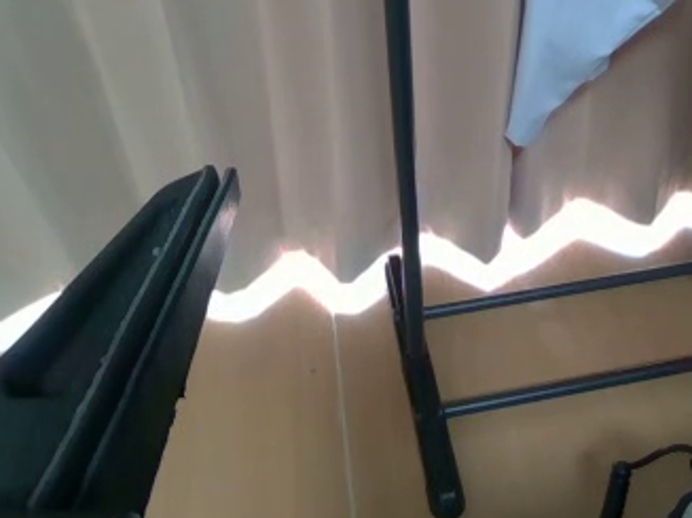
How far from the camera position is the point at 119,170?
34.81 inches

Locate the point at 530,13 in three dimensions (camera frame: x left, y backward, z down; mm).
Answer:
(-195, -701, -262)

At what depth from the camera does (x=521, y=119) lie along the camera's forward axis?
31.40 inches

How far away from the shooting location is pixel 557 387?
85.6 centimetres

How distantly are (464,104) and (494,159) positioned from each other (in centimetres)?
9.2

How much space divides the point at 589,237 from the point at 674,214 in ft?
0.445

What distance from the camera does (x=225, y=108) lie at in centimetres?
83.7

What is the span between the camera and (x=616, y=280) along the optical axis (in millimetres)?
958

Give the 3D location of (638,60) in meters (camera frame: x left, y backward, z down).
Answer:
(-0.356, -0.793, -0.244)

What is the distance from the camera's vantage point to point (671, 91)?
0.848 metres

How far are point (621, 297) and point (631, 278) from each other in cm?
3.5

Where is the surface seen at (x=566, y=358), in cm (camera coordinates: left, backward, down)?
(-29.1, -89.2, 13.1)

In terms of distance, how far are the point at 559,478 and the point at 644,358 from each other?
21.2 centimetres

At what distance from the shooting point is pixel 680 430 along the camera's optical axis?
2.622 ft

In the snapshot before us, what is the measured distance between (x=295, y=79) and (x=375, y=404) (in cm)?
41.1

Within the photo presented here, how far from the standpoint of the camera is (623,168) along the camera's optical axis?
3.156 ft

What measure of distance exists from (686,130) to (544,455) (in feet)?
1.579

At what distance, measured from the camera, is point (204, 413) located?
0.916 m
